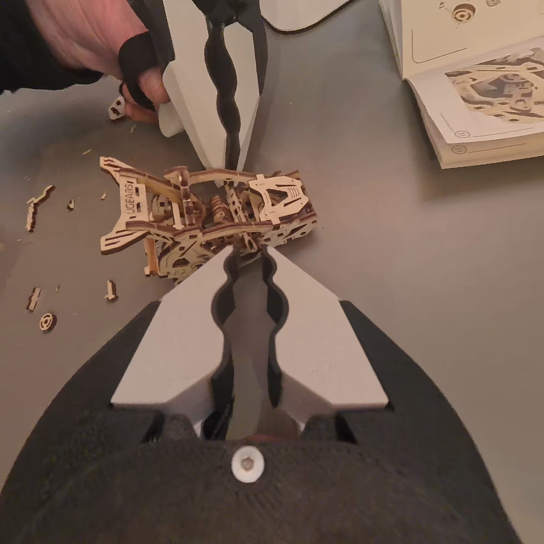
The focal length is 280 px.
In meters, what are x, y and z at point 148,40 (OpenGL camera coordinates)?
(-0.070, 0.129, -0.149)

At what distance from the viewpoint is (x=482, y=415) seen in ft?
0.401

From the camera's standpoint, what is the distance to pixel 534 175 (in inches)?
5.93

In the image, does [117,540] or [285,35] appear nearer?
[117,540]

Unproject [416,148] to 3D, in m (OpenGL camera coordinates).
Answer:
(0.085, 0.074, -0.173)

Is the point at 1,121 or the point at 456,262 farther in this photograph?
the point at 1,121

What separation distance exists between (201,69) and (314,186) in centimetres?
9.2

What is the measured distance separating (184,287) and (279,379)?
0.049 metres

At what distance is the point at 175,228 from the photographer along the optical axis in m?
0.132

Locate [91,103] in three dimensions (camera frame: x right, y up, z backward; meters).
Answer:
(-0.201, 0.187, -0.290)

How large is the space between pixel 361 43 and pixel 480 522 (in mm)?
272

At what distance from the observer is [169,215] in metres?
0.146

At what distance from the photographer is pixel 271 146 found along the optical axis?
20.3 cm

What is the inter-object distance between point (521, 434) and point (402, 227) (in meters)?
0.102

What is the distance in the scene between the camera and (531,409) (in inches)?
4.70

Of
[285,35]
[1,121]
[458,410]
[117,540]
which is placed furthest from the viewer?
[1,121]

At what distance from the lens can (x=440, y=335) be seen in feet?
0.447

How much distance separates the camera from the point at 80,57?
0.201m

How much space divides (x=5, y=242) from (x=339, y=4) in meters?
0.366

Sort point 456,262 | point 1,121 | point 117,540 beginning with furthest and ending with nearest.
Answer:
point 1,121
point 456,262
point 117,540

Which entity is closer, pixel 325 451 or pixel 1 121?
pixel 325 451

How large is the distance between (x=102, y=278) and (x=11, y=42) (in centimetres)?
19.1

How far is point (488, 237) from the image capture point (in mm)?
146
